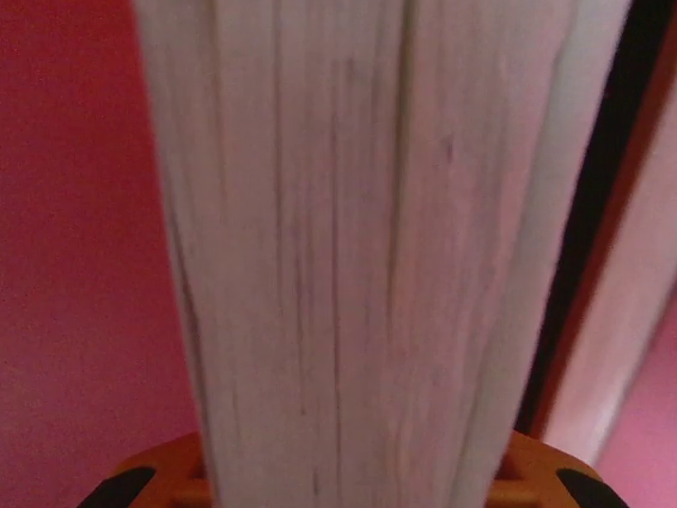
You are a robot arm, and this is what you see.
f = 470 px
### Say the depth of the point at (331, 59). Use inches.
around 1.9 inches

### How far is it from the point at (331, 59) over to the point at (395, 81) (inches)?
around 0.3 inches

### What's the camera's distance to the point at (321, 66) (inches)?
around 1.9 inches

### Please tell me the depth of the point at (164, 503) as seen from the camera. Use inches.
around 2.3 inches

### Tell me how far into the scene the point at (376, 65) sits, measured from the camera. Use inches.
around 1.9 inches

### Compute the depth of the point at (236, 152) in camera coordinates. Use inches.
around 1.9 inches

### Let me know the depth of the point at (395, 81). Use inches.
around 1.9 inches

